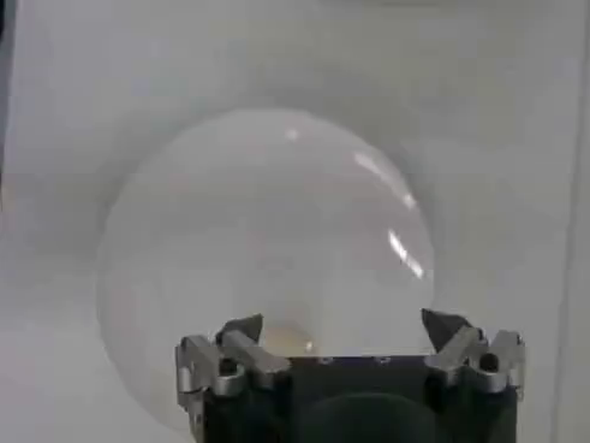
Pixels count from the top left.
Input: How far off is the point at (416, 185) from whoever took this picture?
Output: Approximately 41.2 cm
Input: How far off is the point at (506, 118) from whoever took this picture?
Output: Approximately 42.9 cm
Input: How far off is the point at (335, 187) from whoever took this picture?
Output: Approximately 38.6 cm
Input: How far off is the point at (1, 57) from whoever took this picture?
Output: Approximately 78.4 cm
Input: How far off is the point at (143, 385) from whoever took this picture?
Output: Approximately 35.0 cm
Input: How far off is the point at (329, 100) from whoever took this picture?
Output: Approximately 39.5 cm
